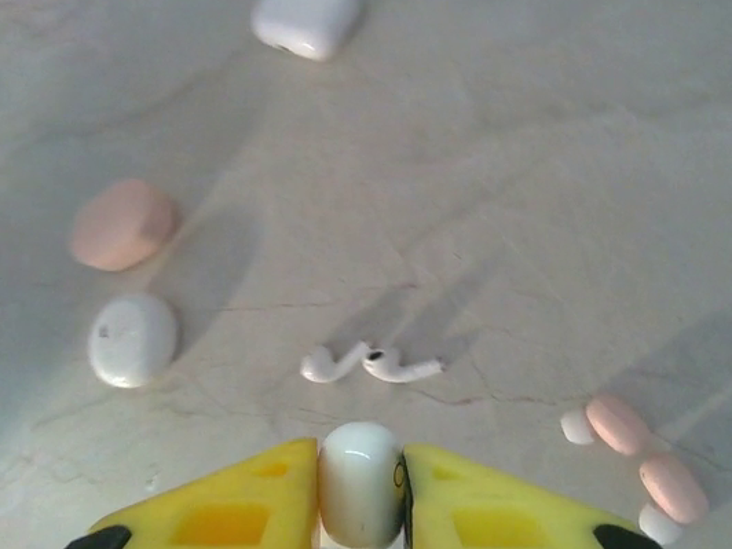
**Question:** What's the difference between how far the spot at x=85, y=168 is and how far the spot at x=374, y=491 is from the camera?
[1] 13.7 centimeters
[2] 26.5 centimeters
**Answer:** [2]

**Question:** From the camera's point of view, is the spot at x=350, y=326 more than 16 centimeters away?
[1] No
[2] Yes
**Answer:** [2]

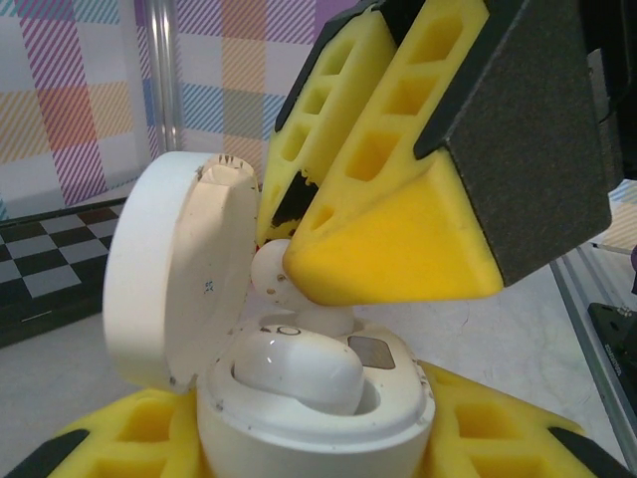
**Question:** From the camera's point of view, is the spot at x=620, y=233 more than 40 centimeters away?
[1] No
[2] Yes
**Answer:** [2]

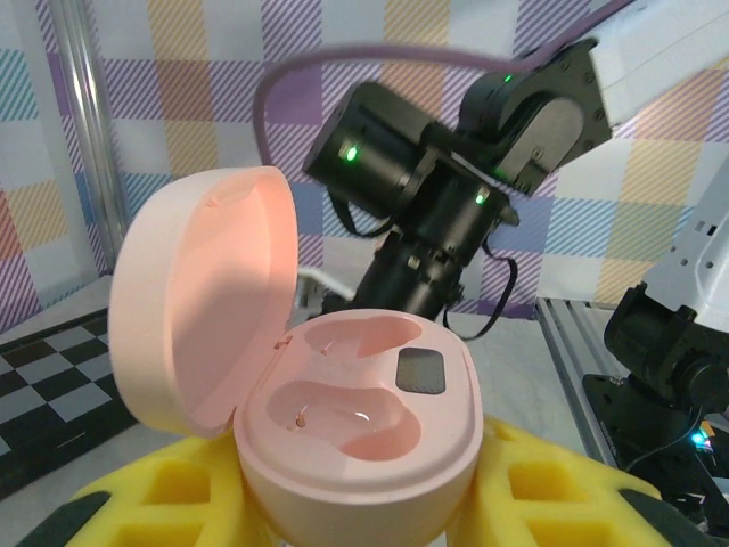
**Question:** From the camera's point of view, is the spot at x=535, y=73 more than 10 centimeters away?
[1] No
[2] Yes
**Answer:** [2]

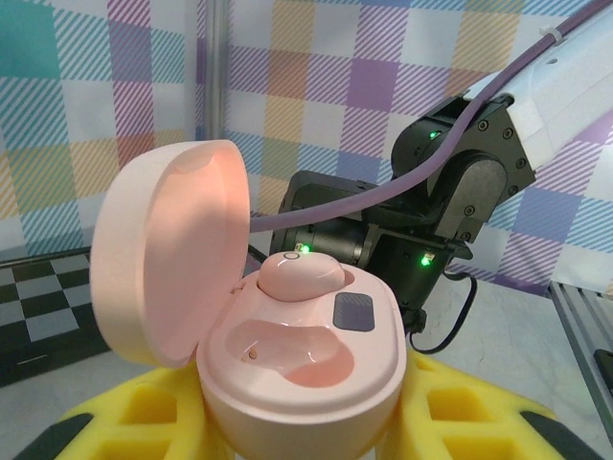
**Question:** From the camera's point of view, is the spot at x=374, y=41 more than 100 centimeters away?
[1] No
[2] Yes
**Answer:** [1]

